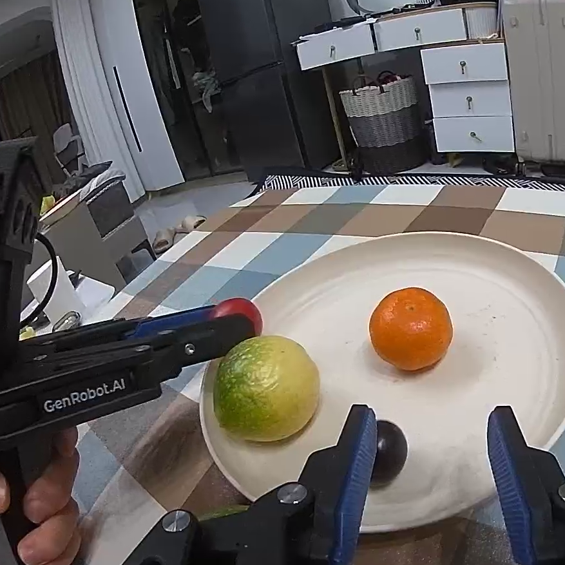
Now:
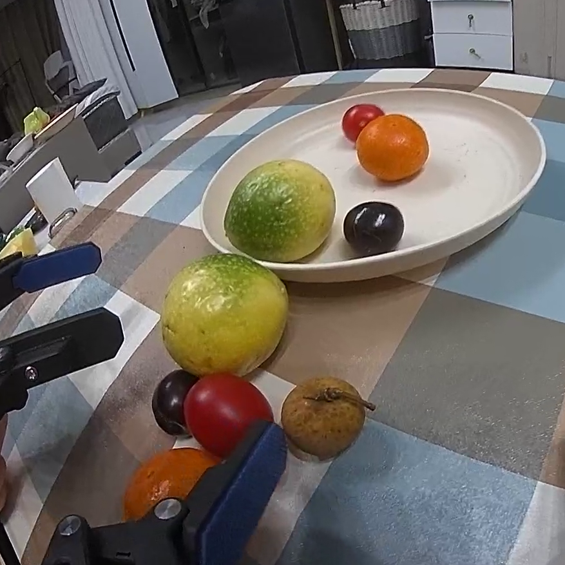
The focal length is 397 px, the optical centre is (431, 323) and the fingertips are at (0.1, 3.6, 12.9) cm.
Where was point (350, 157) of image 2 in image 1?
[360, 328]
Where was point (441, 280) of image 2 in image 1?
[479, 512]
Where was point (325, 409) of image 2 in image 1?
out of view
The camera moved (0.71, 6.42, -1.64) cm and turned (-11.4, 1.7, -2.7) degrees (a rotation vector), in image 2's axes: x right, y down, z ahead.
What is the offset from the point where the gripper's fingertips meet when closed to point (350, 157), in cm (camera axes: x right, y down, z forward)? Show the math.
Same point in image 1: (360, 328)
Lens distortion: too large to triangulate
Depth ≈ 24.4 cm
Right of the camera ≈ -5.4 cm
Down from the camera ≈ -11.1 cm
From the fingertips = (right, down, depth) - fingertips = (-5.4, -11.1, 24.4) - (0.1, 3.6, 12.9) = (-5.5, -14.7, 11.5) cm
Would closing now pinch that exact spot? no
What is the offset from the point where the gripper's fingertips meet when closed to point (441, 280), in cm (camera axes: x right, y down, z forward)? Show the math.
Same point in image 1: (479, 512)
Lens distortion: too large to triangulate
Depth ≈ 17.2 cm
Right of the camera = (x - centre x) × depth / focal length = (441 - 431) × 17.2 / 397 = 0.4 cm
Down from the camera = (y - centre y) × depth / focal length = (280 - 323) × 17.2 / 397 = -1.9 cm
From the fingertips = (right, down, depth) - fingertips = (0.4, -1.9, 17.2) - (0.1, 3.6, 12.9) = (0.3, -5.5, 4.3) cm
Would closing now pinch that exact spot? no
